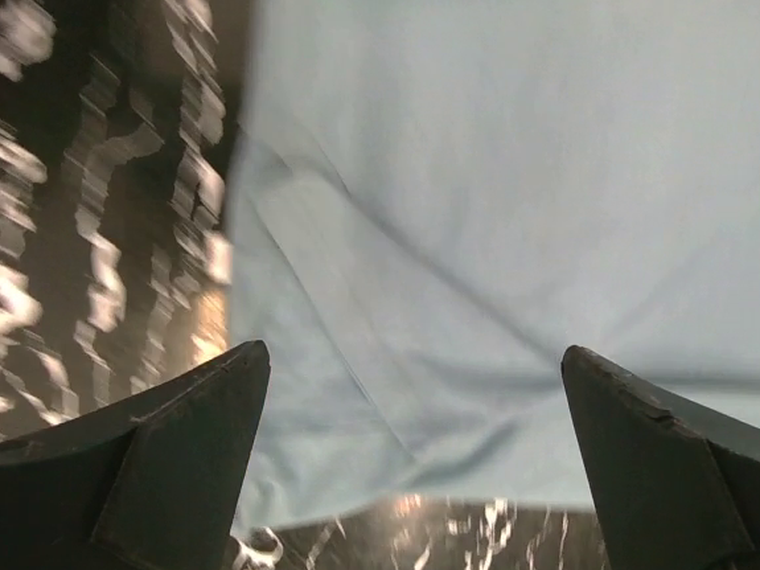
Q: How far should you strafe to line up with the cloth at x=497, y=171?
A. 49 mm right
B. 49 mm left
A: A
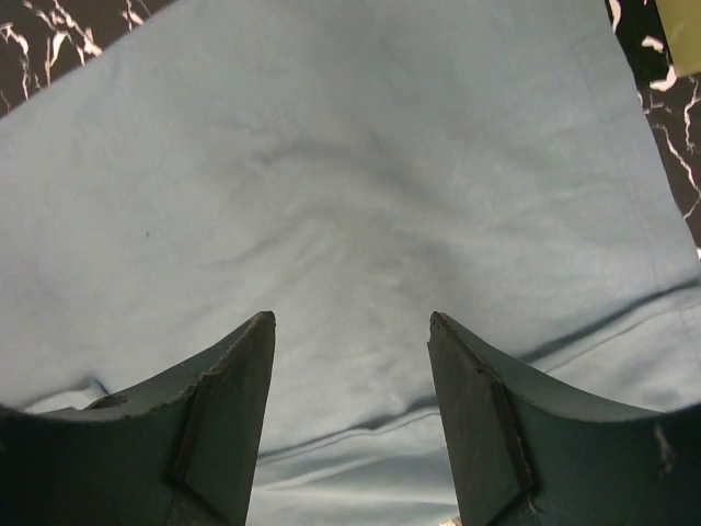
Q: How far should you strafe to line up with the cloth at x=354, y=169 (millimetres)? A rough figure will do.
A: 2 mm right
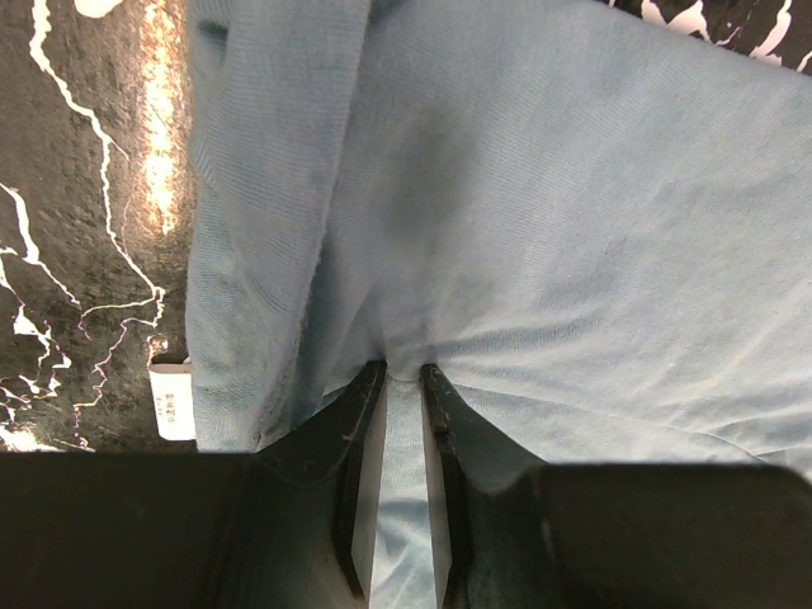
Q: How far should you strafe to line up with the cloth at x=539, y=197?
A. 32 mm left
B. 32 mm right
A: B
